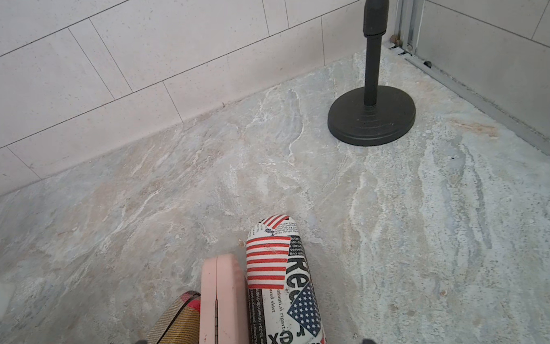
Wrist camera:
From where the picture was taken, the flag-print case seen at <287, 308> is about 22.3 cm away.
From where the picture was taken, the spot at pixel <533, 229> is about 26.9 cm away.
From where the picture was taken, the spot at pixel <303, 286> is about 23.3 cm away.
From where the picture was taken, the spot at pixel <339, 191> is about 34.2 cm away.
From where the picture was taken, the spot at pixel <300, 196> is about 34.9 cm away.
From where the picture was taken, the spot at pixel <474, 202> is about 29.7 cm away.
